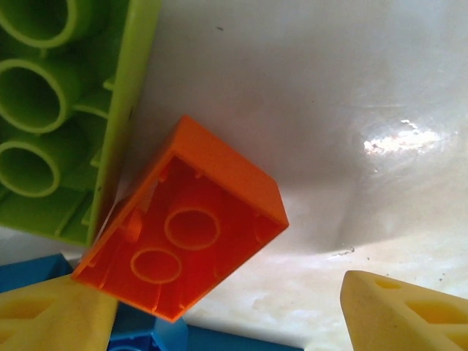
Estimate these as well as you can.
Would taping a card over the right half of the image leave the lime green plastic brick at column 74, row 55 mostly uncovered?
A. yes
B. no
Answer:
A
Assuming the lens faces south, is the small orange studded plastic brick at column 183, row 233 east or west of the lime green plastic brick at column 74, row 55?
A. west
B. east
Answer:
A
